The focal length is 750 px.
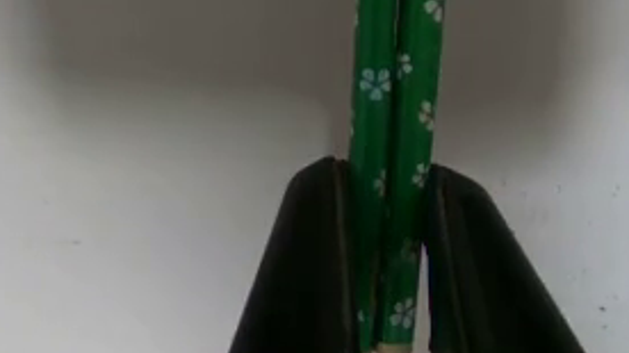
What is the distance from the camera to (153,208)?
0.147 meters

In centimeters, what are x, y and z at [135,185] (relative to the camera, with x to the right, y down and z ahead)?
(-3.5, 0.2, 14.5)

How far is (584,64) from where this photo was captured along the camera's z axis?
0.422ft

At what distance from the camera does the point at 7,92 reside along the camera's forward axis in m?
0.138

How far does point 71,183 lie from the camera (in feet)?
0.477

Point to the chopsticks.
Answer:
[397,51]

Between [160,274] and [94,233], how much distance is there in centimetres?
1.6

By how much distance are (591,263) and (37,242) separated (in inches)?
4.38

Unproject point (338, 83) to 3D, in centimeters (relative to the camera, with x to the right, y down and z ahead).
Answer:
(0.4, -1.7, 13.4)

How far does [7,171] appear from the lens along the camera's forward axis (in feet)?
0.476

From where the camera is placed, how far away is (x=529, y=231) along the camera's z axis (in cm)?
14.2

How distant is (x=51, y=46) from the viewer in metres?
0.134

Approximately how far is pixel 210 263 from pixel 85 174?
0.030 m

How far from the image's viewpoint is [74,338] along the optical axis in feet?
0.534

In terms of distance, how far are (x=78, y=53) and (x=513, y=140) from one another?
0.080m
